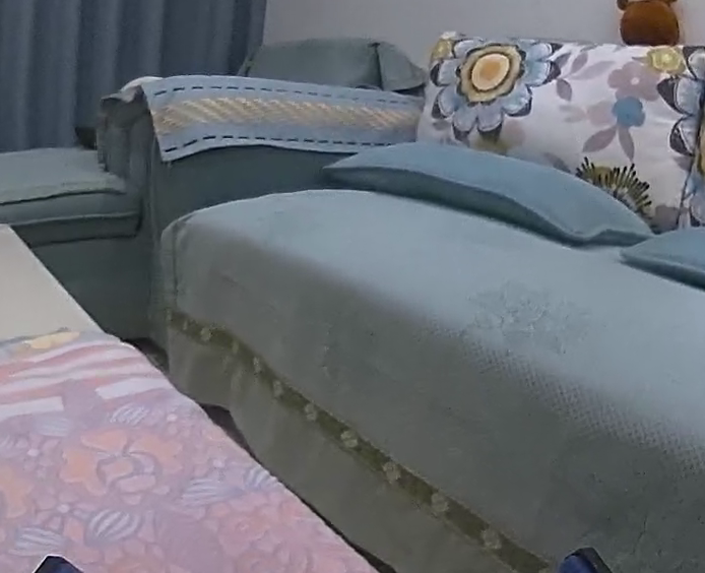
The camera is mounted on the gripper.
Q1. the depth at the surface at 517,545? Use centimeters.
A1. 58.9

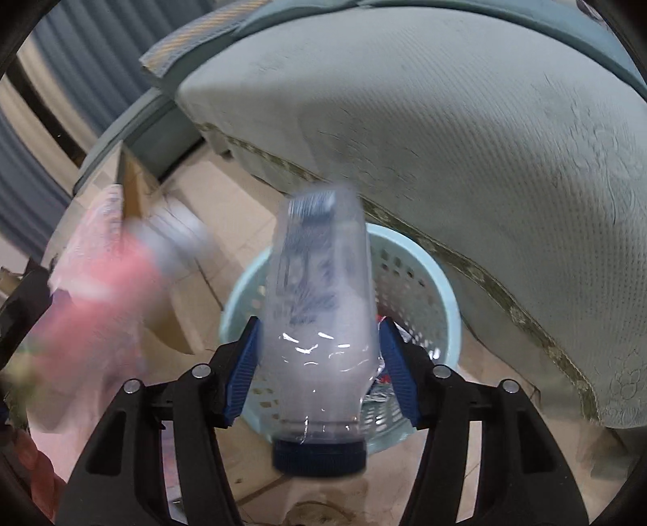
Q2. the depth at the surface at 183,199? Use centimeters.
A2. 94.3

